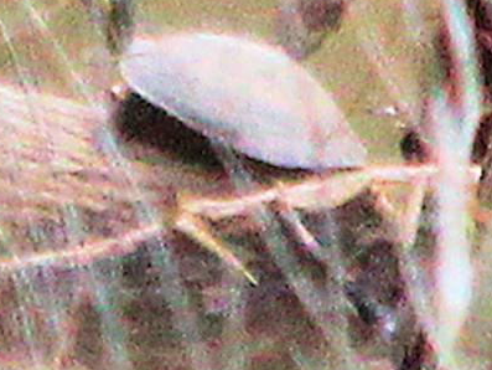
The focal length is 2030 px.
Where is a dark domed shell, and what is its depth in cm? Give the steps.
Location: (244, 97)
Opposite edges: (128, 50), (366, 152)
Apparent size = sqrt((366 - 128)**2 + (152 - 50)**2) = 259 px
Real size ~ 18.0 cm
Distance from the camera = focal length * real size / apparent size = 2030 * 18.0 / 259 = 141.1 cm
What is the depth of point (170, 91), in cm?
141.4
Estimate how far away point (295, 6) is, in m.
1.399
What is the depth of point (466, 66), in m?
1.295
